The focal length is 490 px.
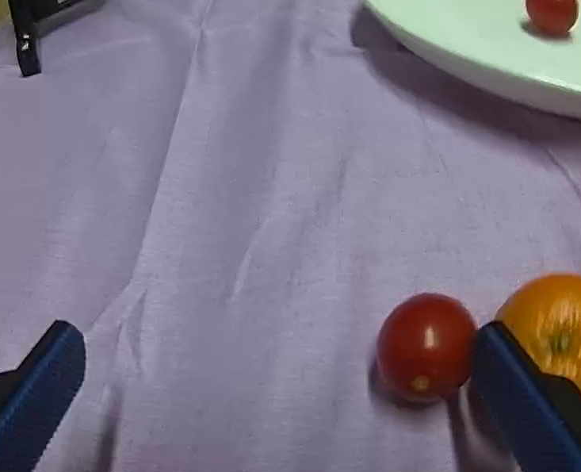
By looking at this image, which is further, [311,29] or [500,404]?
[311,29]

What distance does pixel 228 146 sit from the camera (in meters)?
0.221

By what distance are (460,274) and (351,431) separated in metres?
0.065

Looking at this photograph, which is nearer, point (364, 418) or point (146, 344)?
point (364, 418)

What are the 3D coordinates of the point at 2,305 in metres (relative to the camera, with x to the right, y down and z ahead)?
(-0.121, 0.032, 0.180)

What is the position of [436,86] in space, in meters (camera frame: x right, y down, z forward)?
(0.073, -0.073, 0.228)

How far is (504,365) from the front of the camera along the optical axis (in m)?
0.097

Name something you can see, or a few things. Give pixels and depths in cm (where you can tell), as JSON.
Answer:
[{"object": "large orange", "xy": [572, 338], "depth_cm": 10.8}, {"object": "small red tomato", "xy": [552, 9], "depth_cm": 22.2}, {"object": "white plate", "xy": [433, 32]}]

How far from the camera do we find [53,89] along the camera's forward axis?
0.296m

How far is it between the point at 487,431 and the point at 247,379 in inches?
2.92

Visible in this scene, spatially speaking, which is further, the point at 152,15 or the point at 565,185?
the point at 152,15

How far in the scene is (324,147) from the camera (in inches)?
8.27

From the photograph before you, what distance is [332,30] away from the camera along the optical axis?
27.8 centimetres

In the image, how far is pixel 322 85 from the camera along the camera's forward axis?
242mm

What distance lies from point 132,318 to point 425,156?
133 mm

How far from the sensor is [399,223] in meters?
0.177

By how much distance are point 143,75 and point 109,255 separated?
0.467 feet

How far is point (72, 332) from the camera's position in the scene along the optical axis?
106 mm
